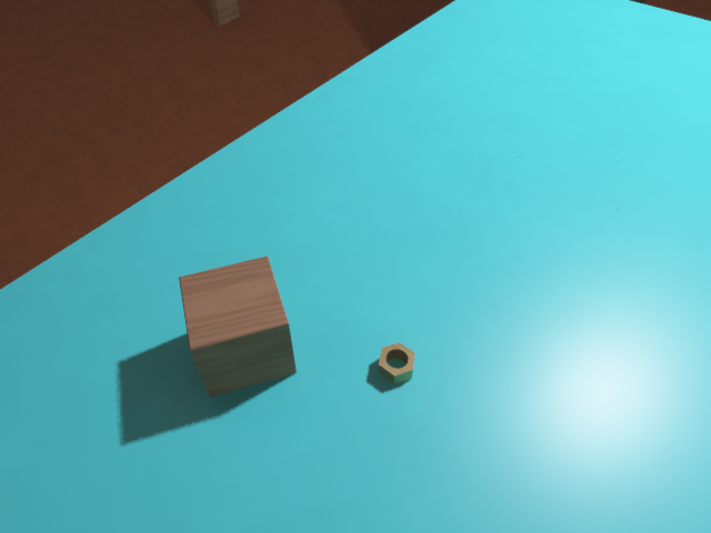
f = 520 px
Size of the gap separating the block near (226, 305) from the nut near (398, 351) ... 5 centimeters
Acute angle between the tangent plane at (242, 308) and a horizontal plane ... 0°
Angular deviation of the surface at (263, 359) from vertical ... 0°
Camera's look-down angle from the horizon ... 49°
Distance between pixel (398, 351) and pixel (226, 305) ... 10 centimeters
